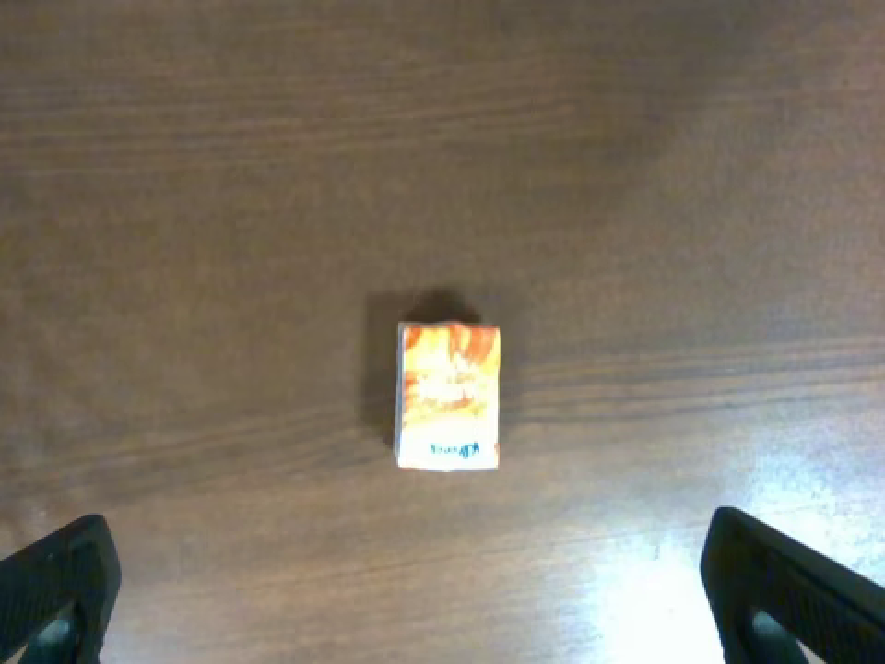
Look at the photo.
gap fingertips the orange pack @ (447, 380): 8 inches
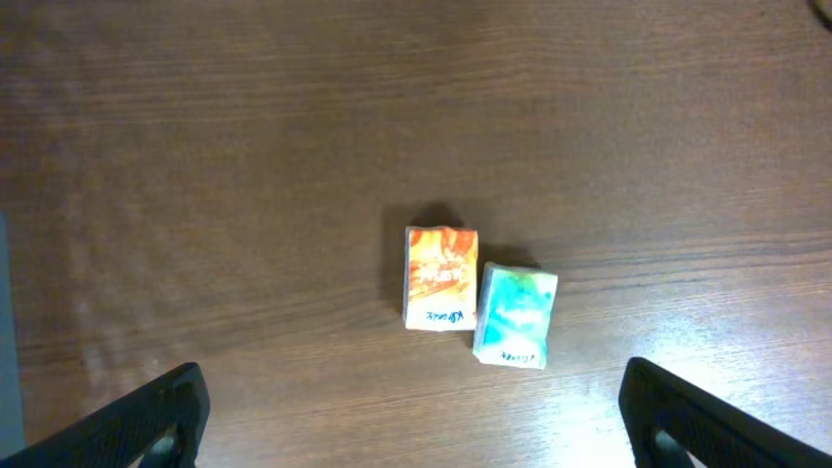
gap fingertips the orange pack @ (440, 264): 8 inches
